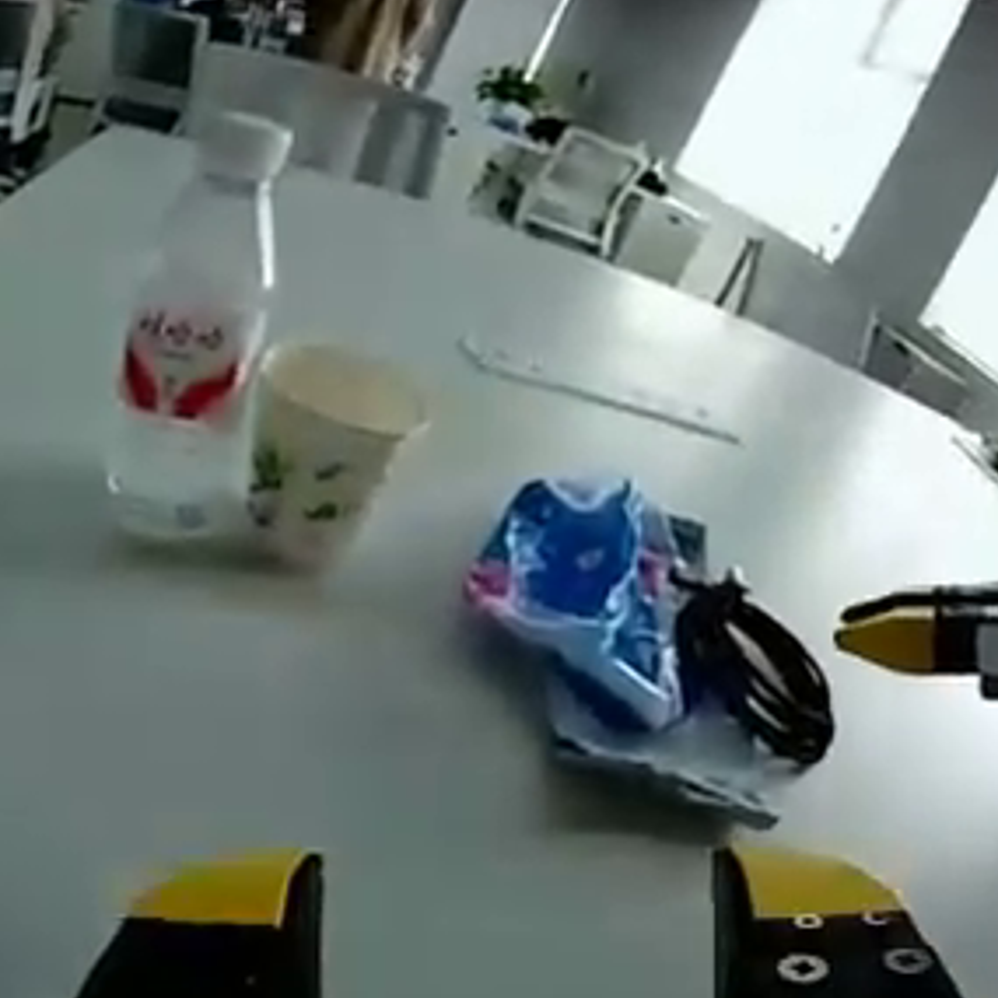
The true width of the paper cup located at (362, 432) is 0.056 meters.
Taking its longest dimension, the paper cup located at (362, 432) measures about 0.089 meters.
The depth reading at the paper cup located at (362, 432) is 0.274 meters.
